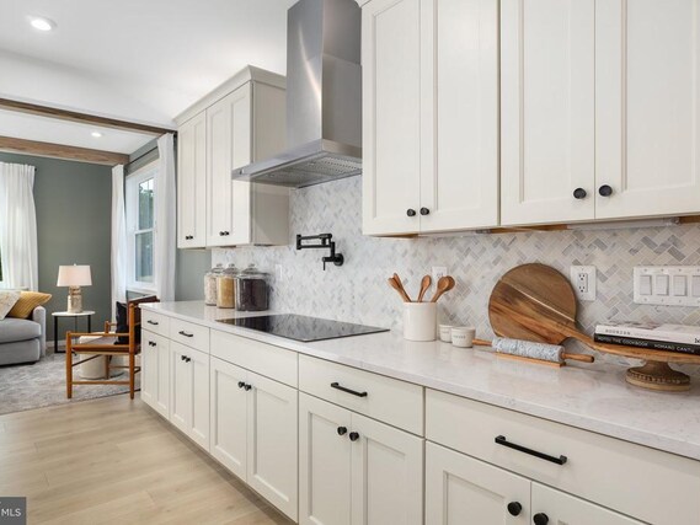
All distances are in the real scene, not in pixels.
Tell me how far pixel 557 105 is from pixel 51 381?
15.8 feet

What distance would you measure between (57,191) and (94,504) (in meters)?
5.36

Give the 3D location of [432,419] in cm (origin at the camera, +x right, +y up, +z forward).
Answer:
(24, -46, 135)

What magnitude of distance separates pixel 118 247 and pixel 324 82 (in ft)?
15.9

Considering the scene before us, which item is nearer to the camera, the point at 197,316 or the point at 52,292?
the point at 197,316

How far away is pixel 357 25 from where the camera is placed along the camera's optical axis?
2.48 meters

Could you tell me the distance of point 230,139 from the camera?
3.07 meters

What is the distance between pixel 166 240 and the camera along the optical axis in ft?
14.2

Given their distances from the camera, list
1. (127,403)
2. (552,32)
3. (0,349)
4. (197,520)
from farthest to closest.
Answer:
(0,349)
(127,403)
(197,520)
(552,32)

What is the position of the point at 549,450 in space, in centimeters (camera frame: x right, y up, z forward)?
(47, -45, 110)

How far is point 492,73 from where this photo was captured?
152 centimetres

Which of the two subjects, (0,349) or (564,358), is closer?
(564,358)

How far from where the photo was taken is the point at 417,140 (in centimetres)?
179

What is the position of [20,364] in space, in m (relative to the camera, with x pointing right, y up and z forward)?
(-3.67, -1.14, 4.95)

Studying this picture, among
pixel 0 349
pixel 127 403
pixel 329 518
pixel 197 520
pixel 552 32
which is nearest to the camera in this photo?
pixel 552 32

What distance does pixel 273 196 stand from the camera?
3010 mm

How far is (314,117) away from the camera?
2.31 m

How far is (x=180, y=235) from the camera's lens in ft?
12.5

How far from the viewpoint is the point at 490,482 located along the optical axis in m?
1.21

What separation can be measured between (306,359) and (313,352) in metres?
0.08

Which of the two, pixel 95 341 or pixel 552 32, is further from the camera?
pixel 95 341

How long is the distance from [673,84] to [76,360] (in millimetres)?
5705

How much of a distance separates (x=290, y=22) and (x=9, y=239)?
524cm
